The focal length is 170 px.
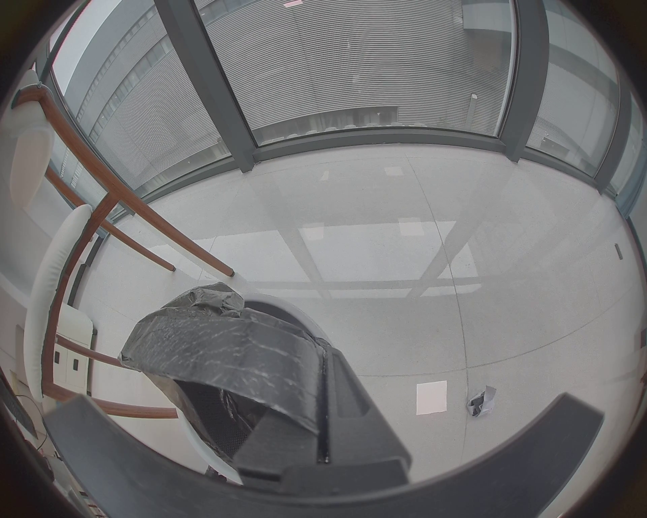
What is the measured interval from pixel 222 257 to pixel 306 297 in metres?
0.324

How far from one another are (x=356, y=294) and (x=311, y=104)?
2.679 feet

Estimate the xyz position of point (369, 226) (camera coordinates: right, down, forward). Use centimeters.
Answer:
(13.0, -9.5, 46.0)

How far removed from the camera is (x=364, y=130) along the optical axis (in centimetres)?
66.4

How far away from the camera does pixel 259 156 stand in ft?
2.508

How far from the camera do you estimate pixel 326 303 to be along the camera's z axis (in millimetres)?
385

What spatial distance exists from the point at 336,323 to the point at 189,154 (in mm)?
1239

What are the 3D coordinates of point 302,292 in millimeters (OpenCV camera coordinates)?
(-46, 75, 410)

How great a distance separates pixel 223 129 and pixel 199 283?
63.9cm

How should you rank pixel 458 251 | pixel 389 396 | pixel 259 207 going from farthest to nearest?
pixel 259 207 > pixel 458 251 > pixel 389 396

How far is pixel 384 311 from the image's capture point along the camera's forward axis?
13.75 inches

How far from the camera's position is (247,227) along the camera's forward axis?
56.1 centimetres

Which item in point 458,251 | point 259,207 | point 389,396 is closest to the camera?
point 389,396

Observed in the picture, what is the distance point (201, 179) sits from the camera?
2.851 ft

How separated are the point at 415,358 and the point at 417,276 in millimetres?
179

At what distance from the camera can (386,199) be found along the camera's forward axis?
1.618ft

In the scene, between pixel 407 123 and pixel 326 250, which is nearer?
pixel 326 250

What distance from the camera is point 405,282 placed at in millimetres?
367

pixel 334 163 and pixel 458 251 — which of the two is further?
pixel 334 163

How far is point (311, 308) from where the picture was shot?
387 mm

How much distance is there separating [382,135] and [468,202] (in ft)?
1.479

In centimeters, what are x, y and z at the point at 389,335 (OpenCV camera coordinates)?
(13.9, 15.3, 32.5)
